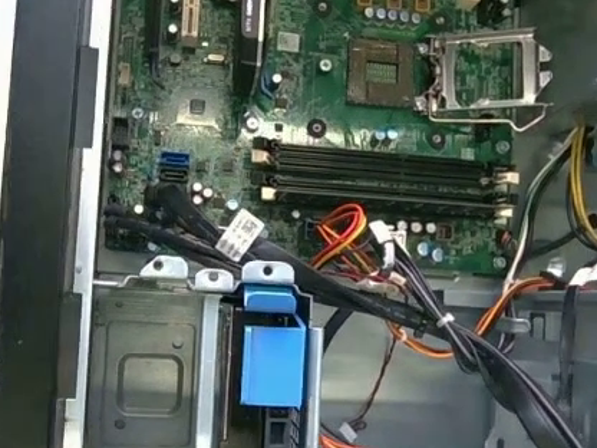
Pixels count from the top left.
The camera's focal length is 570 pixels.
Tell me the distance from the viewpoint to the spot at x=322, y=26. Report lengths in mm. I'd say 356 mm.
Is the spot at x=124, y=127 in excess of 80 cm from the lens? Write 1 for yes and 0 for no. 0
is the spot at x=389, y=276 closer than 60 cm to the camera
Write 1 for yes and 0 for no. 1
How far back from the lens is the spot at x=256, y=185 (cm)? 33.2 cm from the camera.
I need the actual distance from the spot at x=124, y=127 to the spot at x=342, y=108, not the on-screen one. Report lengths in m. Roughly 0.129 m.
